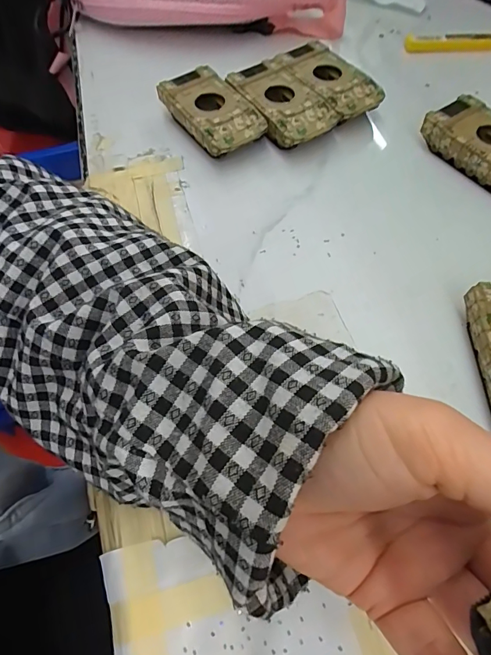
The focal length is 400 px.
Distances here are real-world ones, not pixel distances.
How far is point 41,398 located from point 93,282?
58mm

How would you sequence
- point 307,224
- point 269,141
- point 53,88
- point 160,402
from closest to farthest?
1. point 160,402
2. point 307,224
3. point 269,141
4. point 53,88

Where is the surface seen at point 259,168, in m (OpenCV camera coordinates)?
(0.011, -0.124, 0.315)

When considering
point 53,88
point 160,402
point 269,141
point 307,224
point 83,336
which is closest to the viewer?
point 160,402

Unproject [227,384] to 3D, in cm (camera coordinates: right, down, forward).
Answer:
(-0.5, 1.7, 12.2)

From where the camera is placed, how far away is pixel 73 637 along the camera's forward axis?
348 mm

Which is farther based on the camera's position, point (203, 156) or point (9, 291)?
point (203, 156)

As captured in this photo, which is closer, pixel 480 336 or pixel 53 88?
pixel 480 336

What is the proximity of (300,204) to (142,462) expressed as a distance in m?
0.23

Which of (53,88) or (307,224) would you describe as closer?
(307,224)

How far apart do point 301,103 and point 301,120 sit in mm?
19

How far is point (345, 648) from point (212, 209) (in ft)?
0.87

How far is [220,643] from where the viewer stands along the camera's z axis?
174 millimetres

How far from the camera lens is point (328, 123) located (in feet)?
1.03

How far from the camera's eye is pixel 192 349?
13.3cm

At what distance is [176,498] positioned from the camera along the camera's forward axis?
12.2 centimetres

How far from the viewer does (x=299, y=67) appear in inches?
13.64

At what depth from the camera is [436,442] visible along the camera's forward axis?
0.333 feet

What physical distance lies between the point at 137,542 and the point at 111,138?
301 millimetres

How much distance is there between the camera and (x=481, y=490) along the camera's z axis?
3.87 inches

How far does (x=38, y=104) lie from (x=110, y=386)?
755 millimetres

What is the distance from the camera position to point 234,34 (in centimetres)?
41.2

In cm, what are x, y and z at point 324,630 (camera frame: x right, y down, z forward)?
(3.4, 13.2, 17.6)
